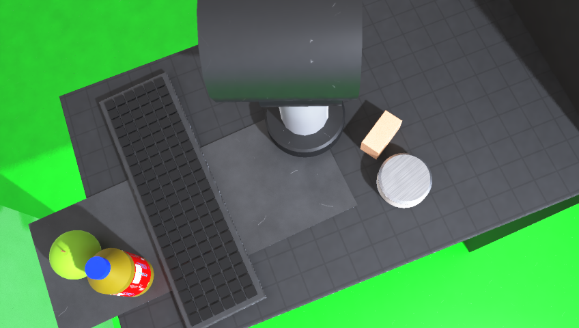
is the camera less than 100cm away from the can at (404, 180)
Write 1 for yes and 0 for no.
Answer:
1
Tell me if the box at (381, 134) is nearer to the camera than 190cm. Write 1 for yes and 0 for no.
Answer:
1
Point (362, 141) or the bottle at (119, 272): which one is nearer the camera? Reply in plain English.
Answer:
That would be the bottle at (119, 272).
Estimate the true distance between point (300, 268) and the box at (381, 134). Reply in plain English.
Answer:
That's roughly 25.1cm.
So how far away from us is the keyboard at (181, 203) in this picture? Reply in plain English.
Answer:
Its depth is about 84.2cm.
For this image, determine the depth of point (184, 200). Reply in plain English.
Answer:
The depth is 84.4cm.
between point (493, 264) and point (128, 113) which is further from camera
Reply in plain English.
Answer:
Point (493, 264) is deeper.
